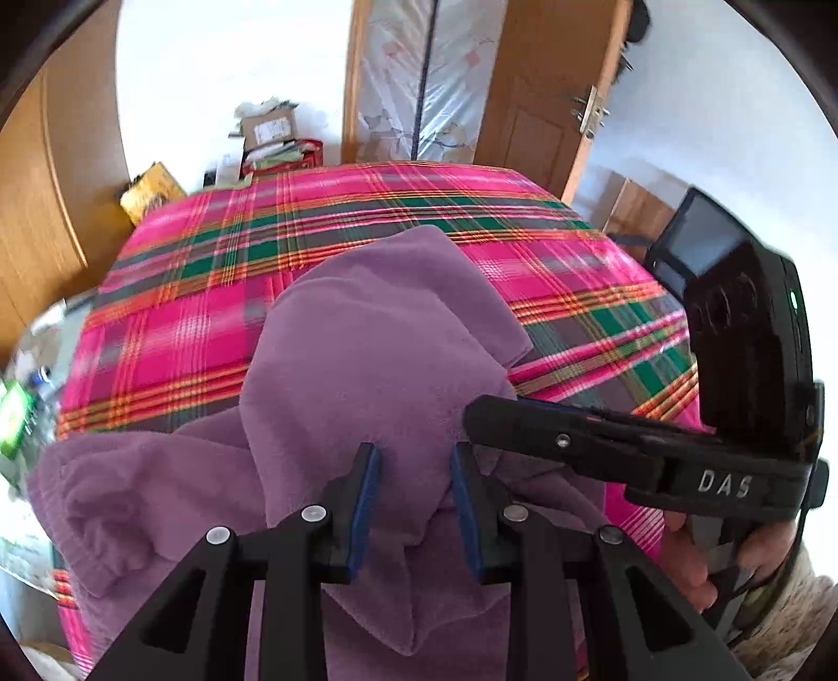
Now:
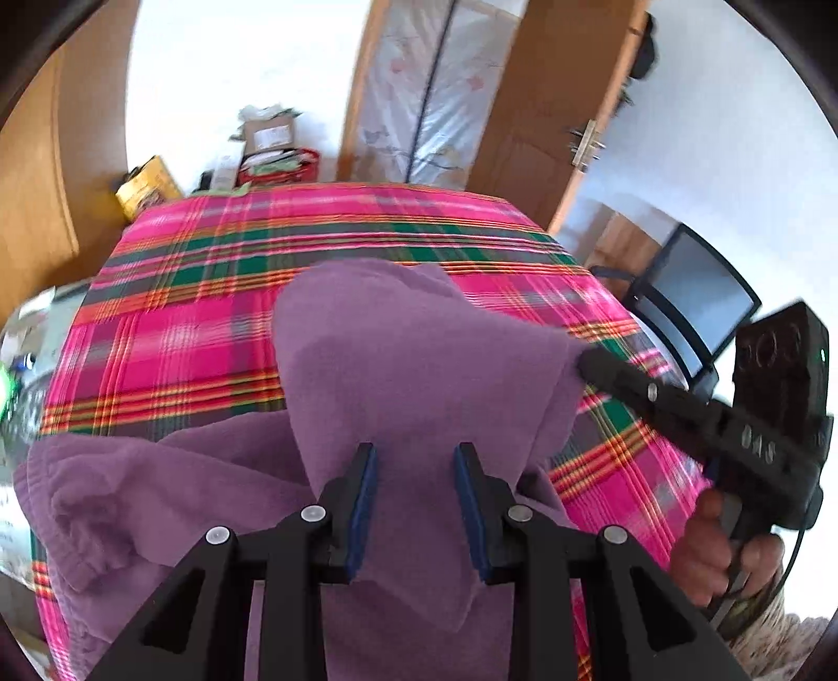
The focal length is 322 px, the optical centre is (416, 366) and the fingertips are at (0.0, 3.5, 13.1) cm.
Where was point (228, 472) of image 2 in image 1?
[243, 458]
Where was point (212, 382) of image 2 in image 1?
[227, 369]
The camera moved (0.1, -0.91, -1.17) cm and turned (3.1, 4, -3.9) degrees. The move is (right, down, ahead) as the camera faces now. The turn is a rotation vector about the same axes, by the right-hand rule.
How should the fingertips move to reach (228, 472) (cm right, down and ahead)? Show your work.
In image 1: (243, 458)
Lens distortion: too large to triangulate
Estimated depth ~ 13.8 cm
Right of the camera ~ -9.6 cm
Down from the camera ~ 5.4 cm
Offset = (right, down, depth) - fingertips = (-9.6, 5.4, 13.8) - (0.0, 3.5, 13.1) = (-9.6, 1.9, 0.7) cm
Between the fingers? no
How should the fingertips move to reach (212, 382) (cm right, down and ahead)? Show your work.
In image 1: (227, 369)
Lens distortion: too large to triangulate
Estimated depth ~ 21.3 cm
Right of the camera ~ -15.7 cm
Down from the camera ~ 1.2 cm
Offset = (right, down, depth) - fingertips = (-15.7, 1.2, 21.3) - (0.0, 3.5, 13.1) = (-15.7, -2.3, 8.2) cm
Between the fingers? no
